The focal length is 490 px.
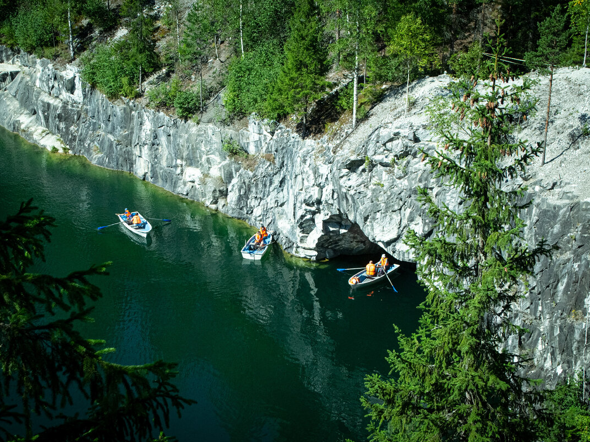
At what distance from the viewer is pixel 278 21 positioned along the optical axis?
4698 centimetres

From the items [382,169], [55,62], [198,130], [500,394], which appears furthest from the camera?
[55,62]

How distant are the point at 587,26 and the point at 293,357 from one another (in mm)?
25469

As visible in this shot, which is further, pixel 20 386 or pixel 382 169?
pixel 382 169

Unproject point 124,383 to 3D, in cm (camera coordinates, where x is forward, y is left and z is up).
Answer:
(605, 213, -203)

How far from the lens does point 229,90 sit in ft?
141

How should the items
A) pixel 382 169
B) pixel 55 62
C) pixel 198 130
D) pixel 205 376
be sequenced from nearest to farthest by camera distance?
pixel 205 376 < pixel 382 169 < pixel 198 130 < pixel 55 62

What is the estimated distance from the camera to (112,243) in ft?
117

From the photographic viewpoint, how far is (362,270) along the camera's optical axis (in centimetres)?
3282

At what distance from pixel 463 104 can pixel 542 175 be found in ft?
46.6

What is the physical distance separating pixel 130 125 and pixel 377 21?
25575 mm

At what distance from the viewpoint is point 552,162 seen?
23.3 metres

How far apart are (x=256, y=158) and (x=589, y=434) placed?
101ft

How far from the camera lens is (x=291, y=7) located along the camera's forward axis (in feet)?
155

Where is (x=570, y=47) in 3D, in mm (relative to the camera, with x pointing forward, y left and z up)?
(35537, -19602, 12391)

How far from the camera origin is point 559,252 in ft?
66.2

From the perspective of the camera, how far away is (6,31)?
203ft

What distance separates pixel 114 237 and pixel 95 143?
1937 centimetres

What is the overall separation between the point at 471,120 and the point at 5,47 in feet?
229

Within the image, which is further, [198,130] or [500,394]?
[198,130]

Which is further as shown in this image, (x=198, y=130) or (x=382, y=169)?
(x=198, y=130)

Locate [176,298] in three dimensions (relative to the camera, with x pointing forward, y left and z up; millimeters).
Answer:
(29630, 7221, -4714)

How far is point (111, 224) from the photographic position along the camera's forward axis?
3831cm
